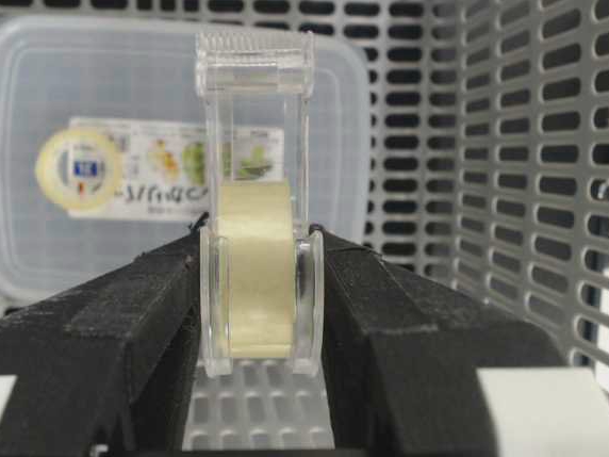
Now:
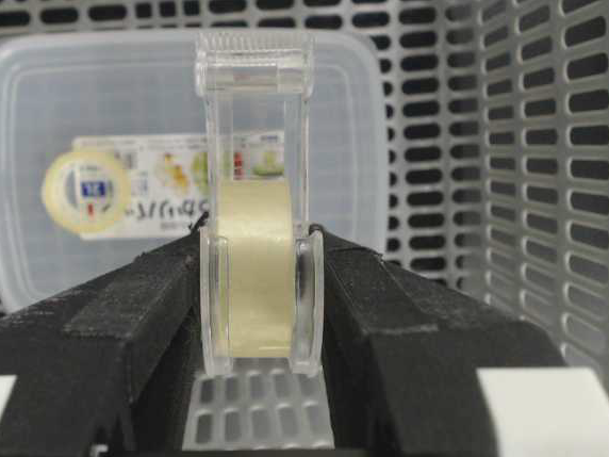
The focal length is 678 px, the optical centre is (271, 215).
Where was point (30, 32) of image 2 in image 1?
[31, 13]
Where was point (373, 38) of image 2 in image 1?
[363, 49]
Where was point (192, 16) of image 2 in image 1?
[191, 12]
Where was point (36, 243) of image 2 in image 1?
[25, 217]
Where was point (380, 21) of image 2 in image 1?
[370, 34]
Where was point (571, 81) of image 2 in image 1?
[545, 102]
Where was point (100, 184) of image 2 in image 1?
[92, 165]
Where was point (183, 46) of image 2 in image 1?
[183, 38]
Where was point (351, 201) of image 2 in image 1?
[332, 201]
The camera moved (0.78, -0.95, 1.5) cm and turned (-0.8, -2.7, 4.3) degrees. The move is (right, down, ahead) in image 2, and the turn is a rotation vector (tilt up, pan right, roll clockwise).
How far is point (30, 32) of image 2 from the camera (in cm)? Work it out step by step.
In image 1: (31, 13)
Lens distortion: small
With the camera's turn undone = (31, 13) rotated by (0.8, 2.7, -4.3) degrees = (51, 23)
Shift in x = 51 - 30 = 21 px
Pixels from centre = 51 - 271 = -220 px
Depth = (focal length × move right - pixels from centre × move ahead) / shift = (678 × 0.78 - (-220) × 1.5) / 21 = (528.84 - (-330)) / 21 = 858.84 / 21 = 40.9 cm
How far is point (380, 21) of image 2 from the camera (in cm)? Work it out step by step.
In image 1: (370, 34)
Lens distortion: small
With the camera's turn undone = (370, 34) rotated by (0.8, 2.7, -4.3) degrees = (389, 14)
Shift in x = 389 - 380 = 9 px, too small to triangulate
Estimated depth ≈ 43.3 cm
